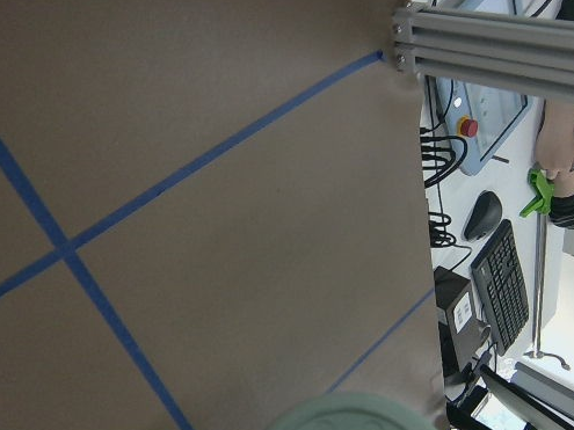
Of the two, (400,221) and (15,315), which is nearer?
(15,315)

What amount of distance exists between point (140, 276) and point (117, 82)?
0.156 meters

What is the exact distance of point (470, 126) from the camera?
817 mm

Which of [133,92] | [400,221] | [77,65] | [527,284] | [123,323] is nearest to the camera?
[77,65]

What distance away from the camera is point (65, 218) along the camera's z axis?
1.259 ft

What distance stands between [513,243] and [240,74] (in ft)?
3.060

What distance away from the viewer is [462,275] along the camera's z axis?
3.535 ft

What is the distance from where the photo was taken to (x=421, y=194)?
26.80 inches

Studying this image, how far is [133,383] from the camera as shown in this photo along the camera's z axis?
18.79 inches

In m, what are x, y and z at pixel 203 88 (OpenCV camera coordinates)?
(-0.064, -0.098, 0.419)

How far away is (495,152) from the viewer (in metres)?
0.950

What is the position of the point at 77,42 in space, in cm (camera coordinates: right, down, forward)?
(-13.3, -11.0, 34.8)

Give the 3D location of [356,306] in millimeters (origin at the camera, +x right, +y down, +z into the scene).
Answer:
(87, 114, 669)

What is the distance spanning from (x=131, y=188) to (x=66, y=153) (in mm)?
56

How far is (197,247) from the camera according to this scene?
18.53 inches

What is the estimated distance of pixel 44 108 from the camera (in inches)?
13.75

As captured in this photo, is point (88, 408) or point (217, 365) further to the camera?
point (217, 365)

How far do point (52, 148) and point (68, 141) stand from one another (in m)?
0.011

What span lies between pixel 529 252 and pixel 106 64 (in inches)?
47.06

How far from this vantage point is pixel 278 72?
18.18 inches

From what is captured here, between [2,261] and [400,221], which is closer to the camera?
[2,261]

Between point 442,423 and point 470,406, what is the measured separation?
0.835 ft

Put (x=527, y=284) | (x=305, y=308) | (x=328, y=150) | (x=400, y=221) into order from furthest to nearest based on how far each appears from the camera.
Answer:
(x=527, y=284) → (x=400, y=221) → (x=305, y=308) → (x=328, y=150)
